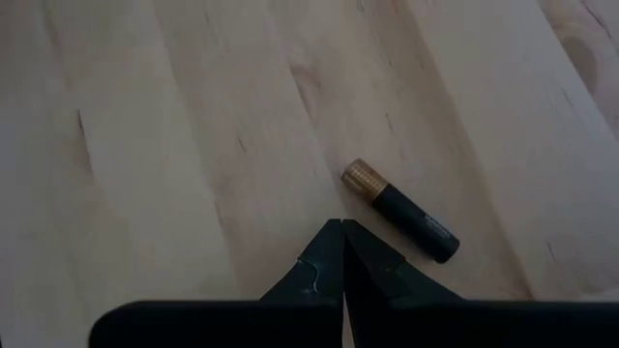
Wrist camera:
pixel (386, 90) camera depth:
0.115 m
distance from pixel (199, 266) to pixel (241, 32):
0.095 m
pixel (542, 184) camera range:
0.103 m
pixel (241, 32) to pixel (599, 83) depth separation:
0.026 m
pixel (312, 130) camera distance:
0.118 m
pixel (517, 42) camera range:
0.110 m
